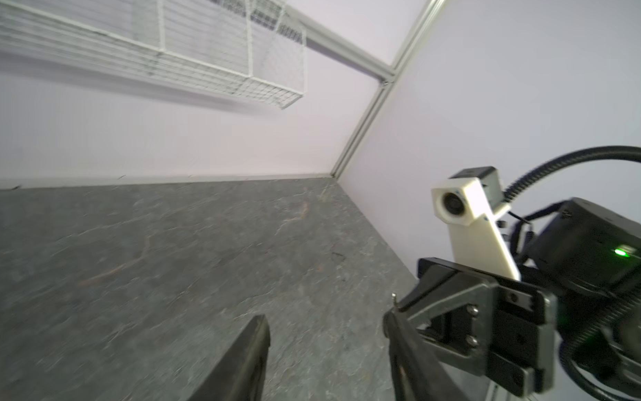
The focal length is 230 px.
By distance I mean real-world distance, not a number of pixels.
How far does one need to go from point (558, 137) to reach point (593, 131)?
0.170 feet

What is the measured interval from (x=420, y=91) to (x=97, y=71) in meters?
0.76

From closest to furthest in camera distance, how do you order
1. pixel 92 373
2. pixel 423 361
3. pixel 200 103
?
pixel 423 361
pixel 92 373
pixel 200 103

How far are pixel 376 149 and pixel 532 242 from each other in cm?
65.4

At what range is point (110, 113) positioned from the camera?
0.42 m

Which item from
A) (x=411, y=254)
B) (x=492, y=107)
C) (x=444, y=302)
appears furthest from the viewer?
(x=411, y=254)

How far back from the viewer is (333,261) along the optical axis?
1.958 feet

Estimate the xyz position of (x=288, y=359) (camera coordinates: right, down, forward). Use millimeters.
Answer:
(-53, 246, 391)

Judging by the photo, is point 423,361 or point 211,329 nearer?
point 423,361

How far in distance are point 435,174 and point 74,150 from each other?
834 mm

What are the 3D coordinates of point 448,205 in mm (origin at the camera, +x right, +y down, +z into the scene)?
(109, 4, 196)

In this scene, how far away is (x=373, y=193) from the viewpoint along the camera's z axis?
83.4 centimetres

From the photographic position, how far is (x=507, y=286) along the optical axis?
17.7 centimetres

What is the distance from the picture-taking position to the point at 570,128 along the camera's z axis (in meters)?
0.50

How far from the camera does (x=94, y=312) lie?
32.3cm

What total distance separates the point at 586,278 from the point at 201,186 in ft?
2.08

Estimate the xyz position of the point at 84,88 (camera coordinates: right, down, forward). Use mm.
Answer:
(-384, -171, 382)

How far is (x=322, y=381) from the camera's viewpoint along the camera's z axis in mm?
392

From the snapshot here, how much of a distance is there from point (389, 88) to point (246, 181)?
0.54 m

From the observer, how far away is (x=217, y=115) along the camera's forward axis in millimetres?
535

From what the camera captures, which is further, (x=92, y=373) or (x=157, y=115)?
(x=157, y=115)

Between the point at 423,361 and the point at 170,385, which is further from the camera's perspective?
the point at 170,385

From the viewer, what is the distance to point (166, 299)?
37.1 cm
